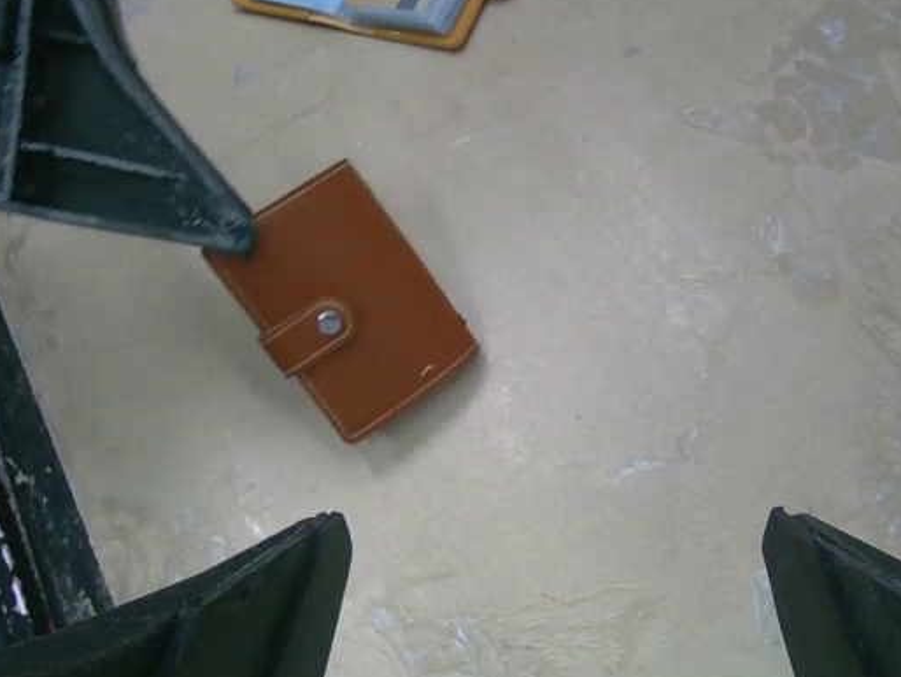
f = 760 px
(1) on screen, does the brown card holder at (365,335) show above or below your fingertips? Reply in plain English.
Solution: In the shot, the brown card holder at (365,335) is above the fingertips.
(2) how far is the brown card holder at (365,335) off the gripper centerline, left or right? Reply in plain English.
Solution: 8.1 centimetres left, roughly.
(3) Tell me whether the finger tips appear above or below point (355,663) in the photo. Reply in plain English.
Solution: In the photo, the finger tips are above point (355,663).
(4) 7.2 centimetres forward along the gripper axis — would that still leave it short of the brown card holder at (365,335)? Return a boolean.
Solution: true
